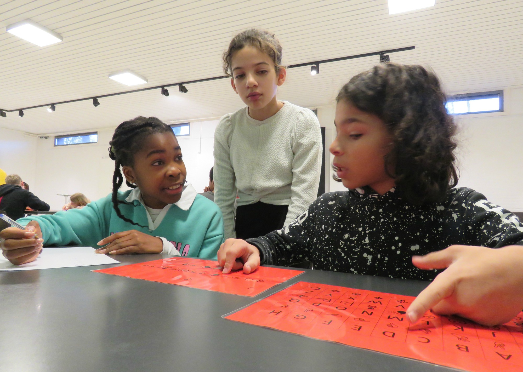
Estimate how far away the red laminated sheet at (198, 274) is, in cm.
57.5
